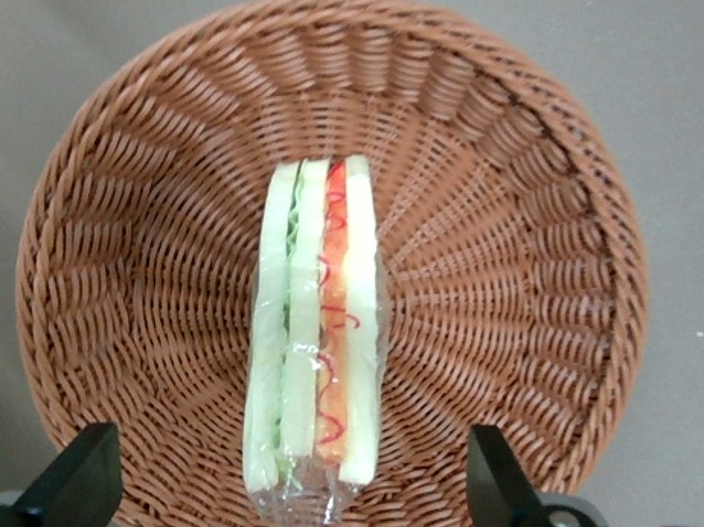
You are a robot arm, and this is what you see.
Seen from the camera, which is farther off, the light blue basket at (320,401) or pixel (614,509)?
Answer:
not visible
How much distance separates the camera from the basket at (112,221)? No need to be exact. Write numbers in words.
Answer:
twenty-nine centimetres
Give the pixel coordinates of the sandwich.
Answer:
(316,343)
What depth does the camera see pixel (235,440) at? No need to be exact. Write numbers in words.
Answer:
thirty-three centimetres
